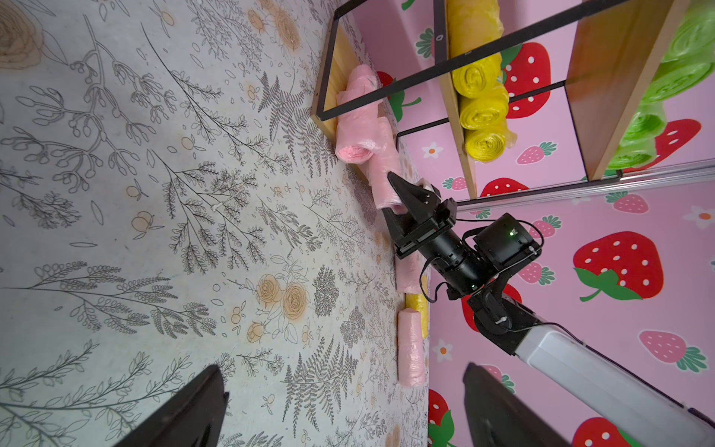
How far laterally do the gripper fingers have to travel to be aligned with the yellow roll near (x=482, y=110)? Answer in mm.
right 163
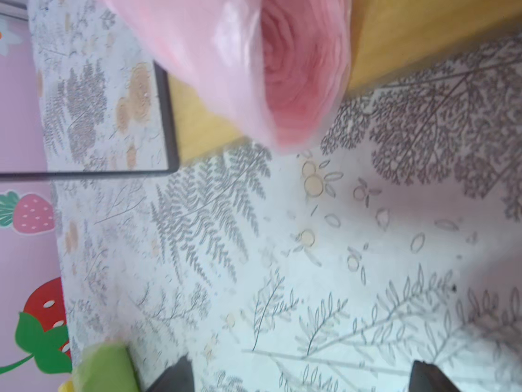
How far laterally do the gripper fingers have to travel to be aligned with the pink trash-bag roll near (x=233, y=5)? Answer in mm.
left 17
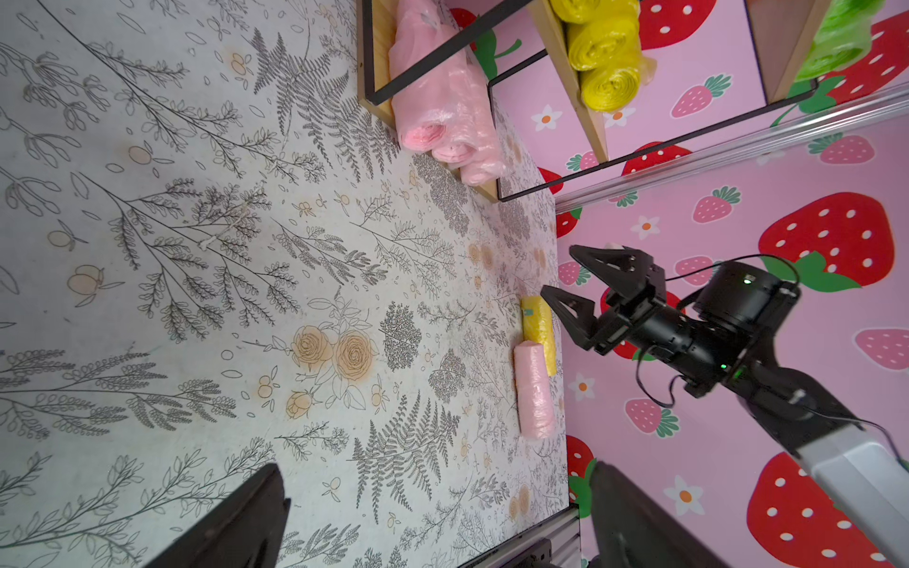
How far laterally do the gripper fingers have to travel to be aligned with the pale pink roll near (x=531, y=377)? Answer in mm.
right 138
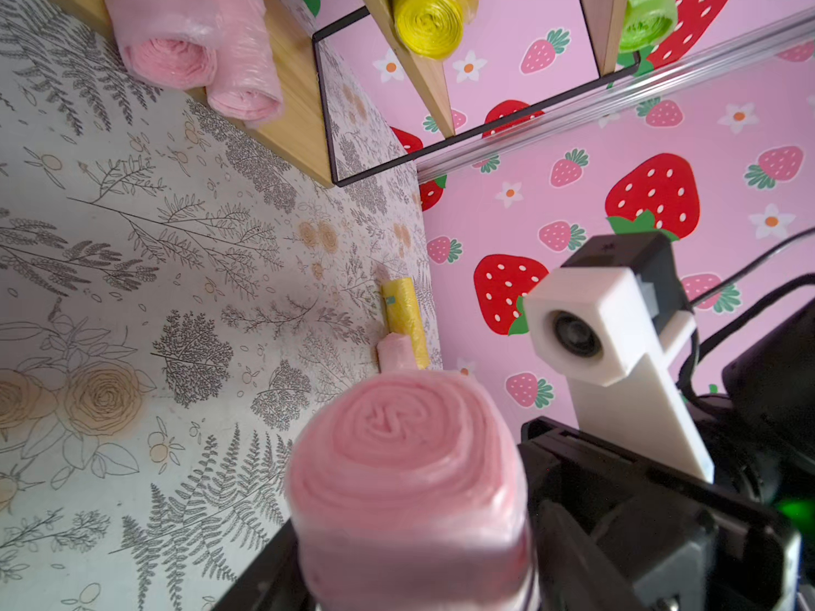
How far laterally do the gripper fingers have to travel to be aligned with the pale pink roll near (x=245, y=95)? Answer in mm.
left 152
